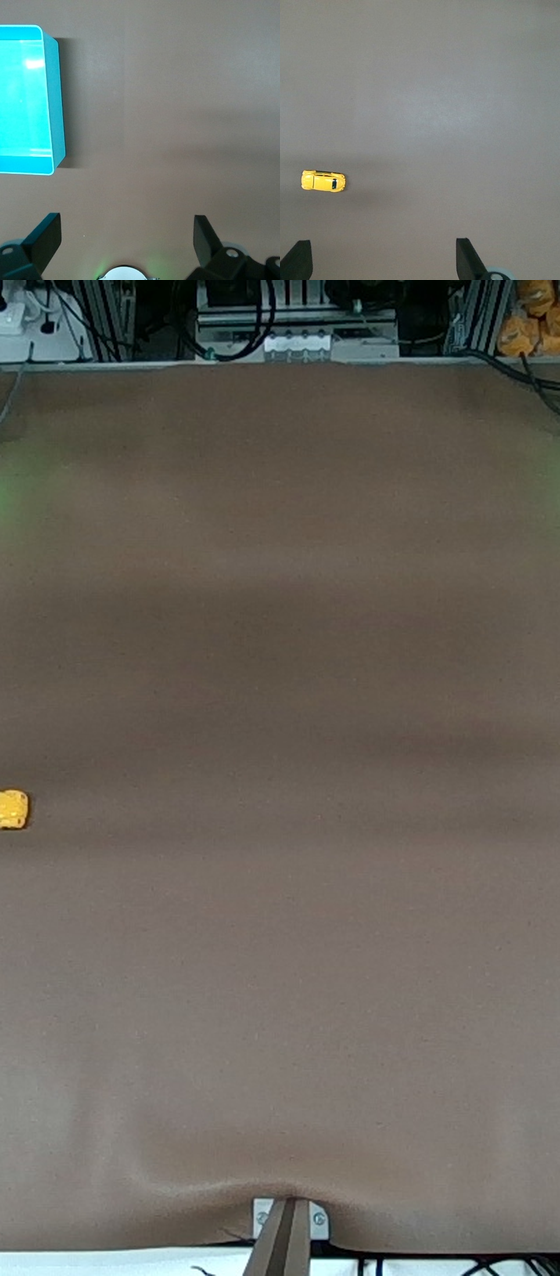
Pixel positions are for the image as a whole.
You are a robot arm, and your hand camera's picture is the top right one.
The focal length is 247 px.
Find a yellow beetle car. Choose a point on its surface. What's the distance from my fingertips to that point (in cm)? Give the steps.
Where the fingertips would meet: at (384, 242), depth ≈ 16.4 cm
Yellow beetle car: at (323, 181), depth ≈ 57.1 cm
Ahead = object depth − fingertip depth = 57.1 − 16.4 = 40.7 cm
Right of the fingertips ≈ -16.9 cm
Down from the fingertips ≈ 0.7 cm
Distance = √(ahead² + right² + down²) = √(40.7² + (-16.9)² + 0.7²) = 44.1 cm
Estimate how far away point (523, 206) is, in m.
0.622
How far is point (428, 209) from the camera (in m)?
0.620
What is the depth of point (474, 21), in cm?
58.4
